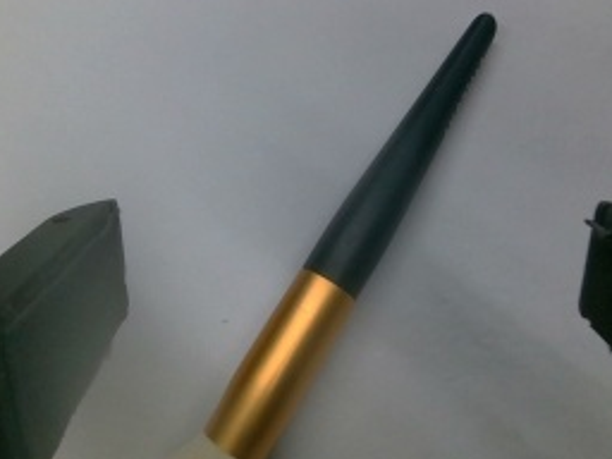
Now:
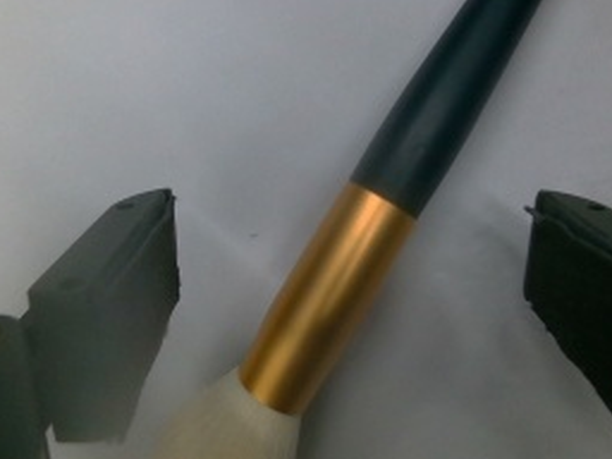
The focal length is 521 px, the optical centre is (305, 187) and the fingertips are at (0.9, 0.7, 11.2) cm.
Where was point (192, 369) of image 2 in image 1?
[163, 443]
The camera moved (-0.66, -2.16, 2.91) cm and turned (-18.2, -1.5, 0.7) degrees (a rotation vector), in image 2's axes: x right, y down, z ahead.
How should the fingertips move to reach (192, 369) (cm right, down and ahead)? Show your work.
Match in image 1: (163, 443)
Lens distortion: small
With the camera's turn undone = (163, 443) rotated by (18.2, 1.5, -0.7) degrees = (192, 260)
Shift in y = 260 - 369 = -109 px
Pixels from centre = 260 - 187 = 73 px
Depth = (focal length * move down - pixels from centre * move ahead) / shift = (521 * (-2.16) - 73 * 2.91) / (-109) = (-1125.36 - 212.43) / (-109) = -1337.79 / (-109) = 12.3 cm
Right of the camera = (x - centre x) * depth / focal length = (192 - 305) * 12.3 / 521 = -2.7 cm
Down from the camera = (y - centre y) * depth / focal length = (369 - 187) * 12.3 / 521 = 4.3 cm
Offset = (right, down, depth) - fingertips = (-2.7, 4.3, 12.3) - (0.9, 0.7, 11.2) = (-3.6, 3.6, 1.1) cm
Would closing now pinch that exact spot? no
